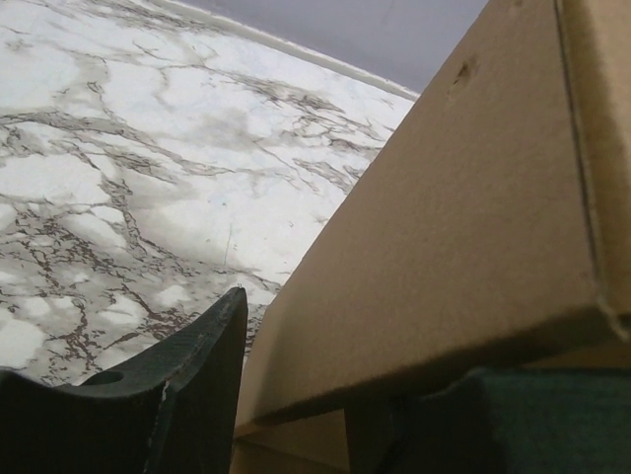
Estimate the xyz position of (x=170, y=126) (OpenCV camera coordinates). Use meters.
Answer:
(-0.101, -0.076, 0.295)

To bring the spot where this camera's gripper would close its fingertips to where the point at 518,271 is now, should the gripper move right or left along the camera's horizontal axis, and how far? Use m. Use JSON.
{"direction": "right", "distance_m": 0.032}

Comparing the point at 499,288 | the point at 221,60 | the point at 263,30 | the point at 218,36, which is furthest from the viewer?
the point at 263,30

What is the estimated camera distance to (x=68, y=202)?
226mm

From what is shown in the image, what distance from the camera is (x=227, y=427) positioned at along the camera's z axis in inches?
4.37

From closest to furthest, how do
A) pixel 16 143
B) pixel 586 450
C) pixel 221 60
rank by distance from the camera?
pixel 586 450 → pixel 16 143 → pixel 221 60

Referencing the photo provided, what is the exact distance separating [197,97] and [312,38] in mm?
187

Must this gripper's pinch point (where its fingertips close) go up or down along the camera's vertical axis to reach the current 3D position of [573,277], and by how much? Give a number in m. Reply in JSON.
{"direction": "up", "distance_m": 0.016}

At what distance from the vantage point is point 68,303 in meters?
0.192

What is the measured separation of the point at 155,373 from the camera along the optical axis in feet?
0.248

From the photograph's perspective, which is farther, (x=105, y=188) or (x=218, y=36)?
(x=218, y=36)

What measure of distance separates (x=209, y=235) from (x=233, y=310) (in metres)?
0.132

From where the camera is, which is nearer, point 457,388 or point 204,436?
point 457,388

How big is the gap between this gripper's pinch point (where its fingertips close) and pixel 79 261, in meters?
0.122

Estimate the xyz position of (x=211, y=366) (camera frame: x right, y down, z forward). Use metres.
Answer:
(-0.023, 0.028, 0.092)

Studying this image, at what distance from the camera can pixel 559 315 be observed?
0.041 metres

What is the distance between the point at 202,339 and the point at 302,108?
1.000 ft

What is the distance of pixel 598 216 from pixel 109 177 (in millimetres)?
255

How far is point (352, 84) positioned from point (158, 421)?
0.416 m

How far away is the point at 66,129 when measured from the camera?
0.259m

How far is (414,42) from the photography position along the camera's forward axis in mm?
453

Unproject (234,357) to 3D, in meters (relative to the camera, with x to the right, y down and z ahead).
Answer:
(-0.023, 0.034, 0.119)

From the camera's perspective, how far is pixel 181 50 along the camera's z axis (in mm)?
363

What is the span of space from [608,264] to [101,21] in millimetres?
413

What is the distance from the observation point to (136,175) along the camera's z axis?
255mm

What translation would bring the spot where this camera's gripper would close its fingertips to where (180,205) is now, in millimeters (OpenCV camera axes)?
(-71, -39, 103)

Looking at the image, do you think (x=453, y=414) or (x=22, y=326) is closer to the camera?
(x=453, y=414)
